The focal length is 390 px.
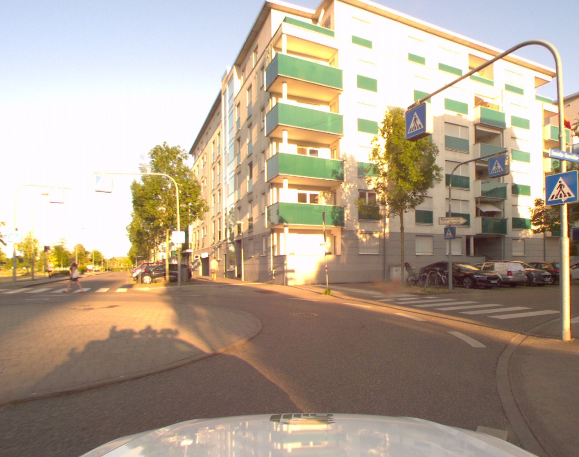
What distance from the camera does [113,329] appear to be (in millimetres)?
8967

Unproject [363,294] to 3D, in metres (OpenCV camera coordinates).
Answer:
(3.55, 3.09, 18.24)

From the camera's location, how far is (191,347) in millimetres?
6933

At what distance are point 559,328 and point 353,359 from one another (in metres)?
6.01

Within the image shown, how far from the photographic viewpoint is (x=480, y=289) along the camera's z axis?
20.7 metres

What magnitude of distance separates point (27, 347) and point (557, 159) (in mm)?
10672

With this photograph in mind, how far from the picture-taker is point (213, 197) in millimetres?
42476

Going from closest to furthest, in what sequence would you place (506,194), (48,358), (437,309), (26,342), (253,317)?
(48,358), (26,342), (253,317), (437,309), (506,194)

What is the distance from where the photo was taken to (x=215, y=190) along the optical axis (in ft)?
136

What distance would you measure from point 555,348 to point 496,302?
28.3 ft

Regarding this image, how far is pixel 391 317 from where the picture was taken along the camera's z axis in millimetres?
10843

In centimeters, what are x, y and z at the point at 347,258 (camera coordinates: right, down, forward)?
(371, 194, 2456)

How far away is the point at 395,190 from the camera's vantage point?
18.6 m

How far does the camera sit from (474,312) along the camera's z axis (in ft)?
38.9

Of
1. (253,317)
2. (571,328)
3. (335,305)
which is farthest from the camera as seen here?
(335,305)

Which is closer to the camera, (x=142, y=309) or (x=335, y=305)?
(x=142, y=309)

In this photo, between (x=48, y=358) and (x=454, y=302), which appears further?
(x=454, y=302)

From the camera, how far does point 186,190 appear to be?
1003 inches

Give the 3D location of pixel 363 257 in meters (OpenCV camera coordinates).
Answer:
(4.83, 1.88, 25.10)

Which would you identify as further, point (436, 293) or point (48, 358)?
point (436, 293)

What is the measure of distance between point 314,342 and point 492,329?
4466 millimetres

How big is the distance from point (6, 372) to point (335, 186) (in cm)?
2138

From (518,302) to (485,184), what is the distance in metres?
17.7
